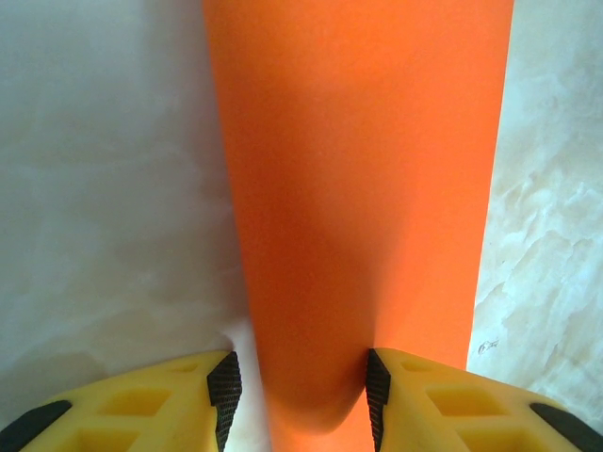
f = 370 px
deeper object, pixel x=440, y=407 vs pixel x=312, y=359 - pixel x=312, y=359
further back: pixel x=546, y=239 or pixel x=237, y=46 - pixel x=546, y=239
pixel x=106, y=117 / pixel x=312, y=359 distance - 0.07 m
depth at pixel x=106, y=117 - 0.06 m
depth of pixel x=72, y=397 - 0.07 m
pixel x=211, y=260 range from camera - 0.08 m
